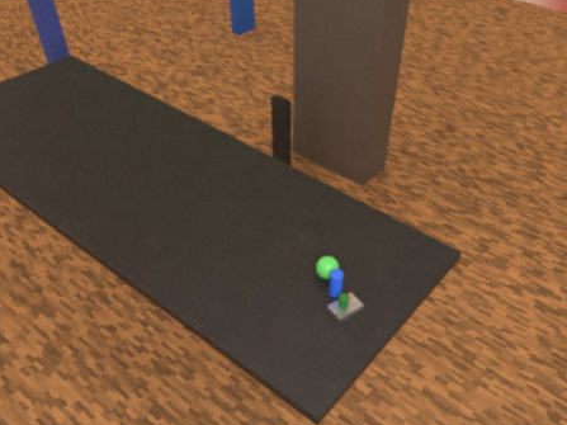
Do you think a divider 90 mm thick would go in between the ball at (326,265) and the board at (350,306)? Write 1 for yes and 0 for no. 0
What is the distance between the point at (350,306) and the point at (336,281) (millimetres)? About 61 mm
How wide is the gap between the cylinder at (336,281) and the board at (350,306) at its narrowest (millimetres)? About 13 mm
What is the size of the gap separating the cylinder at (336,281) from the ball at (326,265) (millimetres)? About 16 mm
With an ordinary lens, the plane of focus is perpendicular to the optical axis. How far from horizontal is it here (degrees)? About 49 deg
